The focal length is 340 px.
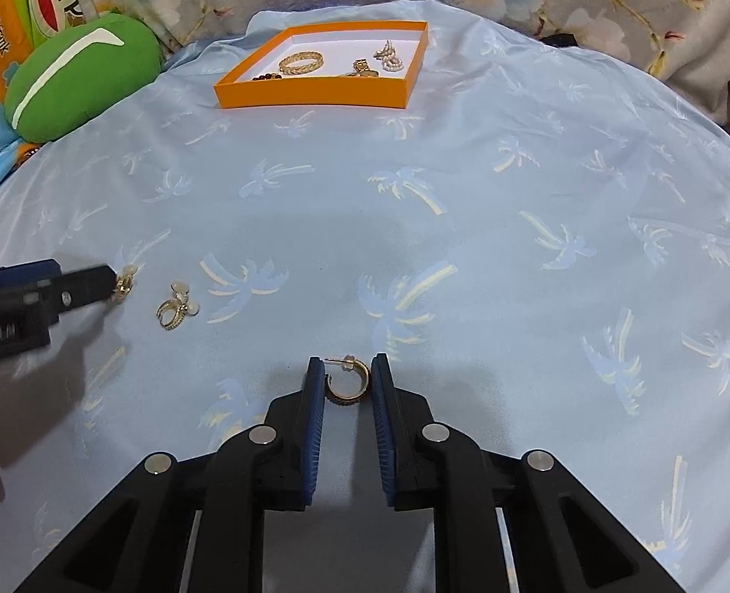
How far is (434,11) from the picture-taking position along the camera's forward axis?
36.6 cm

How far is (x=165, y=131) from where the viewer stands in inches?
11.52

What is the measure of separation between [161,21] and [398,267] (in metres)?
0.721

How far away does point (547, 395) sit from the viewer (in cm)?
11.8

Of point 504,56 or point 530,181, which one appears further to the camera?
point 504,56

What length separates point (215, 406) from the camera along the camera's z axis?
0.399 ft

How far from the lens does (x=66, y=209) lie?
0.737 ft

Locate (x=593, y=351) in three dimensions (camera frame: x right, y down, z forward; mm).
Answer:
(101, 25, 127)

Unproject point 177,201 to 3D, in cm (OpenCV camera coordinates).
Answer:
(-13.0, -6.5, 20.8)

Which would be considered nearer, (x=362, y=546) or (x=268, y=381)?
(x=362, y=546)

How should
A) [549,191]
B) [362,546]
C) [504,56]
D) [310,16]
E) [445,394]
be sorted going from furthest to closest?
1. [310,16]
2. [504,56]
3. [549,191]
4. [445,394]
5. [362,546]

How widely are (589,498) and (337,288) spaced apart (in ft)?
0.422

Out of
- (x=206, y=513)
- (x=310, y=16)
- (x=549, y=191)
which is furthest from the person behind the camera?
(x=310, y=16)

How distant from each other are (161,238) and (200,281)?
0.182 feet

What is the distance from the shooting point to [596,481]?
9.4 cm

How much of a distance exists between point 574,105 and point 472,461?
1.295 feet

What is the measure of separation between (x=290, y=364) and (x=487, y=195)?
0.491 feet

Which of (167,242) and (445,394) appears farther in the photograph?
(167,242)

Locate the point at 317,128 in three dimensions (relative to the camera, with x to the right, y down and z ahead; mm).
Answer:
(-38, -138, 257)

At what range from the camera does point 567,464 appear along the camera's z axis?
10.1 centimetres

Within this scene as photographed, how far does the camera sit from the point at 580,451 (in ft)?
0.336

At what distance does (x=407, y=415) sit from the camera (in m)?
0.088

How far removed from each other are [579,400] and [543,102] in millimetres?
324
